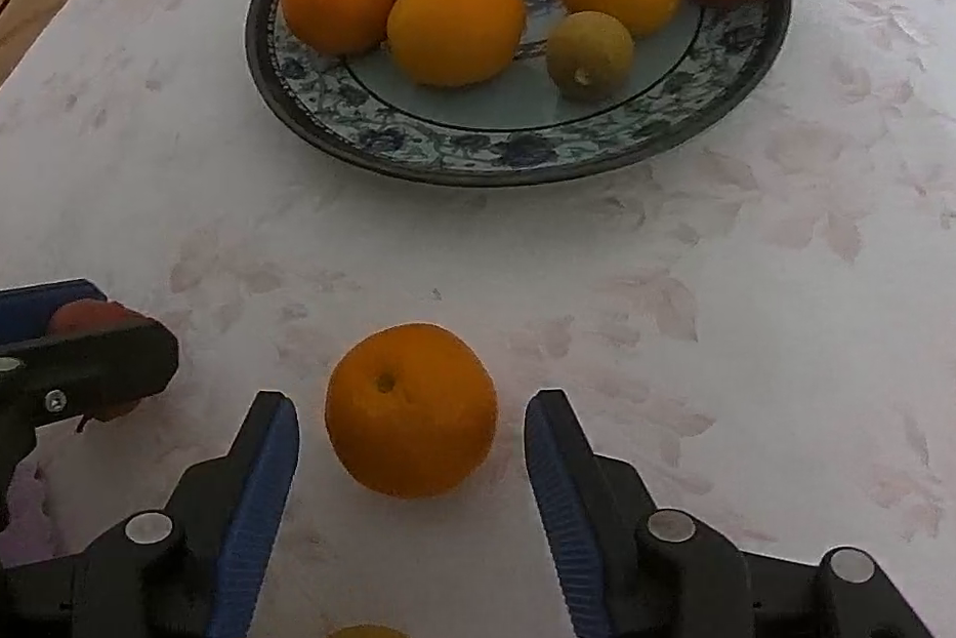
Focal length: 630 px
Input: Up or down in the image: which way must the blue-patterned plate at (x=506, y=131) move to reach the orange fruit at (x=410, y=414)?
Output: down
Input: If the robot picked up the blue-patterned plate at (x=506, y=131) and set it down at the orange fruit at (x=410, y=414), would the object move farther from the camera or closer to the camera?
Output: closer
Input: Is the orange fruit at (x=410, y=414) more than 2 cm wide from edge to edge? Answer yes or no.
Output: Yes
